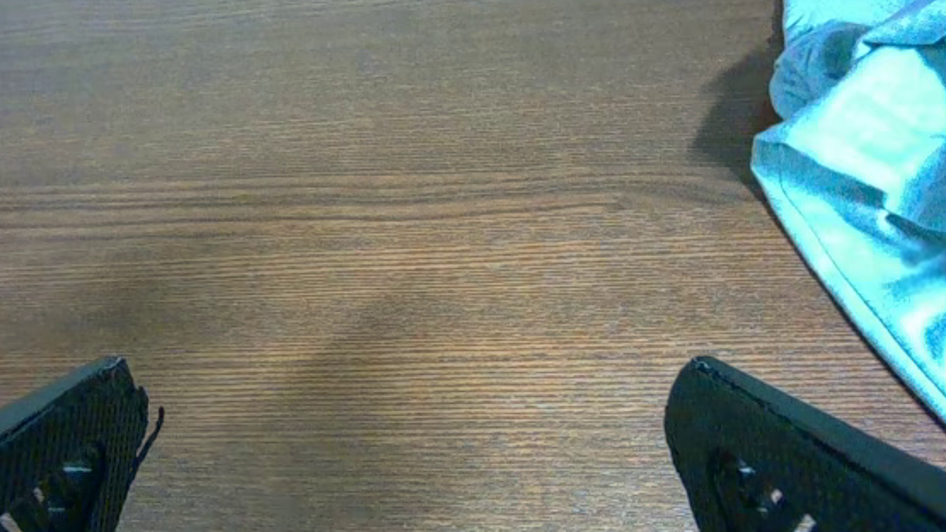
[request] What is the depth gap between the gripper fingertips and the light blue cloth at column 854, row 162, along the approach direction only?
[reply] About 15.1cm
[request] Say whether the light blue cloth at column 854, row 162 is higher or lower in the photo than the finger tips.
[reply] Higher
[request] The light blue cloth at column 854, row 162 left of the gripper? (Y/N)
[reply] N
